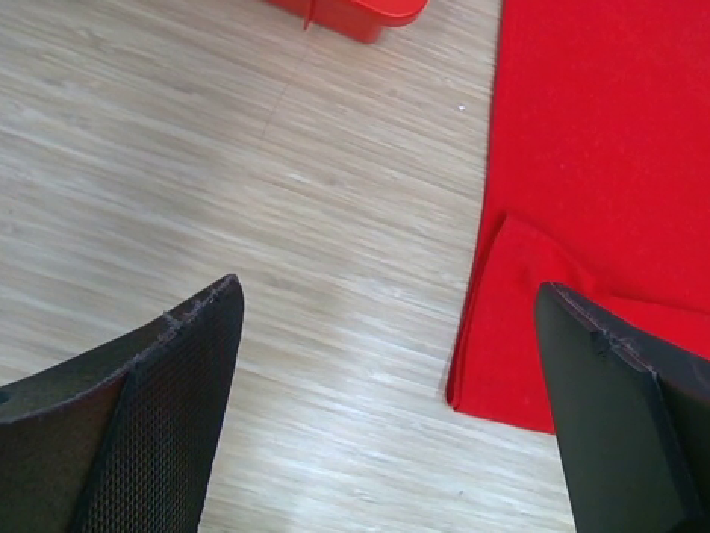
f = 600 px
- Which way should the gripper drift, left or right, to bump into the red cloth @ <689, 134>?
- right
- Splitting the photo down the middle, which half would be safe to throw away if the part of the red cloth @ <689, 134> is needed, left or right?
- left
